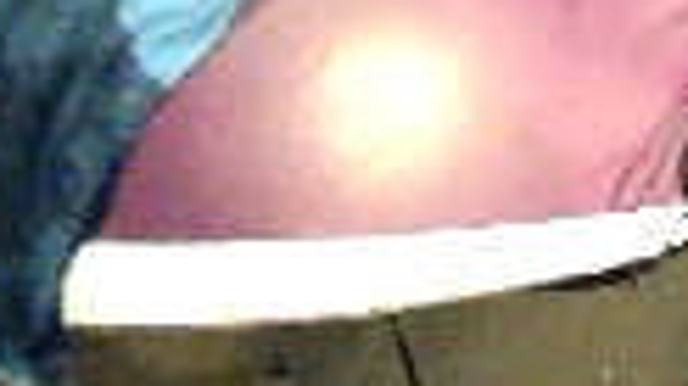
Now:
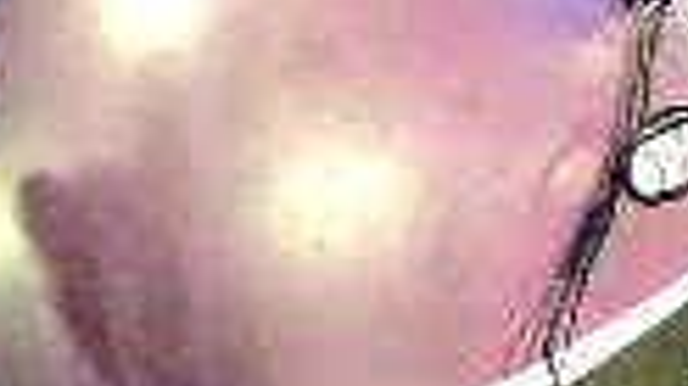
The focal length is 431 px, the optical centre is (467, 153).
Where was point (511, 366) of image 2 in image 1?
[628, 198]
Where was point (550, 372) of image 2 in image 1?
[658, 220]
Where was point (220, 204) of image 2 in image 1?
out of view
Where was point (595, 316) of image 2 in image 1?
out of view
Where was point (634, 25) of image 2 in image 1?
out of view
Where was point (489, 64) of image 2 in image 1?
out of view
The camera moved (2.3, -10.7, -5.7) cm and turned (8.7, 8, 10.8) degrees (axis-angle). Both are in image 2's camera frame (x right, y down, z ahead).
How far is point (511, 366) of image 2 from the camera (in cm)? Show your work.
Same point in image 1: (628, 198)
Lens distortion: too large to triangulate
Depth ≈ 28.4 cm
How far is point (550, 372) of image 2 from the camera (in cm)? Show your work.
Same point in image 1: (658, 220)
Lens distortion: too large to triangulate
Depth ≈ 30.0 cm
